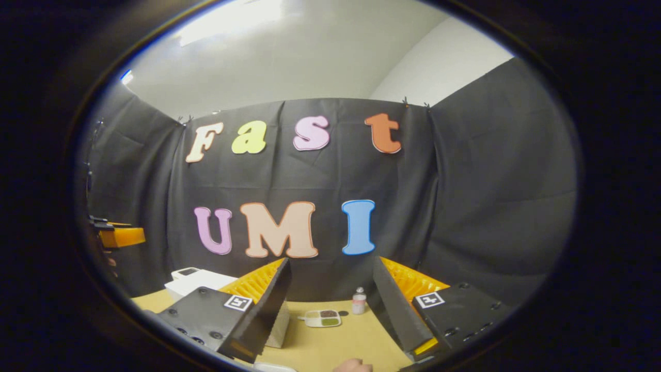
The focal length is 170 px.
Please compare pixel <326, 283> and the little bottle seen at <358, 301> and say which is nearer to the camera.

The little bottle seen at <358, 301>.

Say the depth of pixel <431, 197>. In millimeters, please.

824 mm.

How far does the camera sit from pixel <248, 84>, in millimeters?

1457 mm.

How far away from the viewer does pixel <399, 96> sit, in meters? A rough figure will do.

1.32 m.

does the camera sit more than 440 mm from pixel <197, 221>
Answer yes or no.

Yes.

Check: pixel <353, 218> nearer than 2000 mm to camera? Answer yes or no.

Yes.

